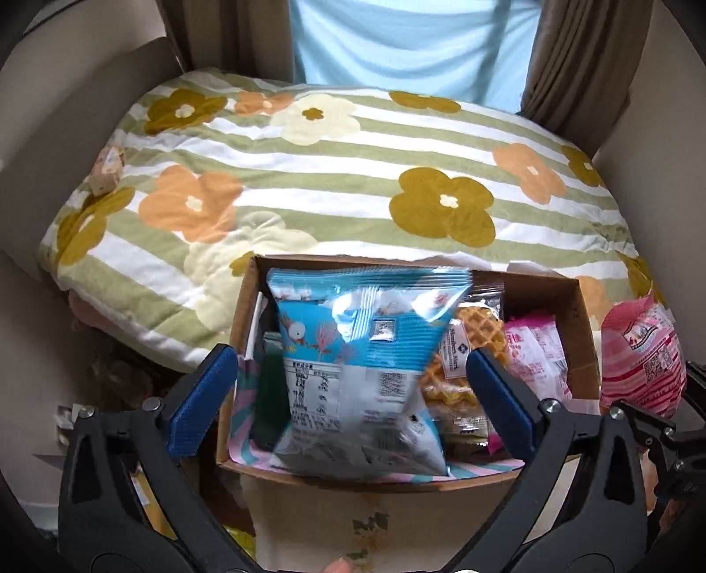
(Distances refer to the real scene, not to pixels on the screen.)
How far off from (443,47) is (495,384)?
1380mm

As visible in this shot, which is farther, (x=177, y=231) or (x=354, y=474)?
(x=177, y=231)

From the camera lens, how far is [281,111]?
30.32 inches

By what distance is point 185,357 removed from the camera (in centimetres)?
41.0

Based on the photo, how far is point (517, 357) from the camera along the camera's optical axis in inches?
7.12

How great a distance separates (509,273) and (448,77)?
1286mm

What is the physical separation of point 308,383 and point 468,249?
1.719 ft

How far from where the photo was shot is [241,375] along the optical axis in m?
0.175

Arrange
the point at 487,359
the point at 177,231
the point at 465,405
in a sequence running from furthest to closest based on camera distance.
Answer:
the point at 177,231
the point at 465,405
the point at 487,359

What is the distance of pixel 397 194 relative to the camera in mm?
621

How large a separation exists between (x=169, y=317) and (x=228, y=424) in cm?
37.6

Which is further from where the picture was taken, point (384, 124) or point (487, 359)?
point (384, 124)

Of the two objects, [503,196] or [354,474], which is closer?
[354,474]

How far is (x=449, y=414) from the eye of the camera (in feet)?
0.538

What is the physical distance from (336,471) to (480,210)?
0.650m

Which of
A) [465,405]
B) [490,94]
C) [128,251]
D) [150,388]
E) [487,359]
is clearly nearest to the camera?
[487,359]

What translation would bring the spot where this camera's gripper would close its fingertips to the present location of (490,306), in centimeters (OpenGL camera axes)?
(11.3, 0.5, -7.1)

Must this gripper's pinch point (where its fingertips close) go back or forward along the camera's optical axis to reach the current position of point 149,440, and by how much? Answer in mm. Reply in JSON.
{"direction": "back", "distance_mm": 84}

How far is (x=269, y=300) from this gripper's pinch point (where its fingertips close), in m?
0.116

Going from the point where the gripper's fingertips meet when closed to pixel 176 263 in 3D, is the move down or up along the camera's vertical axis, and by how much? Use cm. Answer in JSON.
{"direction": "up", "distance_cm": 4.9}

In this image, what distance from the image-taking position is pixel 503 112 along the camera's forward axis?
33.61 inches

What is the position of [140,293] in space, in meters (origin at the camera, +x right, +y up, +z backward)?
(-0.400, -0.043, -0.396)

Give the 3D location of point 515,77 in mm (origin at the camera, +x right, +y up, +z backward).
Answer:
(811, 967, -911)

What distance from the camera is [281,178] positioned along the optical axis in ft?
2.090

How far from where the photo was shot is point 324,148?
2.285ft

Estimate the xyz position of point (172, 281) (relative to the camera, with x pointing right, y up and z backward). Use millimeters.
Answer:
(-352, -22, -446)

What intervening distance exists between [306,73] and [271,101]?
16.45 inches
